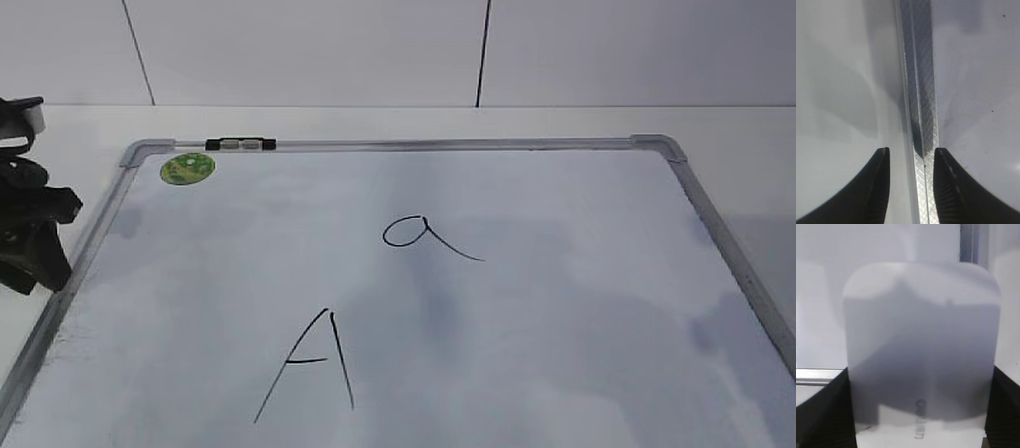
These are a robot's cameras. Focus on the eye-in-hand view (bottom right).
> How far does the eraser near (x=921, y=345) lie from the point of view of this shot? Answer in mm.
Maybe 95 mm.
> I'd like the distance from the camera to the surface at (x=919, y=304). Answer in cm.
The depth is 9.1 cm.
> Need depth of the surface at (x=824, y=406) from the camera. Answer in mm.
80 mm or so.
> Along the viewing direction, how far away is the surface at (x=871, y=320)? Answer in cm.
Close to 9.3 cm.
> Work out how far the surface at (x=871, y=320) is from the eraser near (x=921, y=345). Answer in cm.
I'd say 2.3 cm.
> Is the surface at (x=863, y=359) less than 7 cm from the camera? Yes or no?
No
